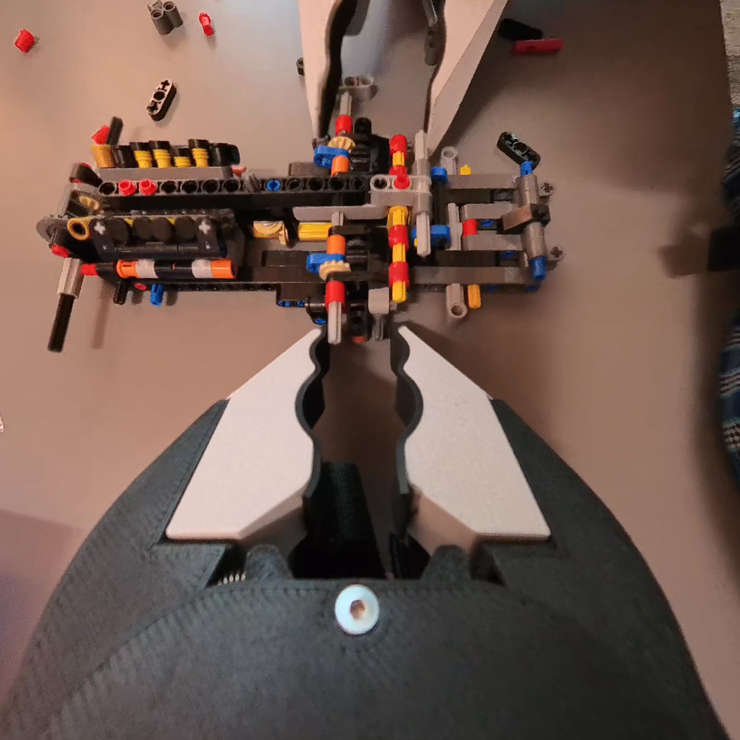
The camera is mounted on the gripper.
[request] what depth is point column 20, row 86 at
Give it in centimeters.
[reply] Close to 18.3cm.
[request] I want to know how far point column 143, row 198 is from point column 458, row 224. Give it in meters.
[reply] Around 0.130m, point to point.
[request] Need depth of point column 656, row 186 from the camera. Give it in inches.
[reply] I'd estimate 6.7in.
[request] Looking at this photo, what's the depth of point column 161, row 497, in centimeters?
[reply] That's 6.8cm.
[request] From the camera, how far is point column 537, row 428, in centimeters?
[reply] That's 14.7cm.
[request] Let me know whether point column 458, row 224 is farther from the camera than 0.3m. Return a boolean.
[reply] False
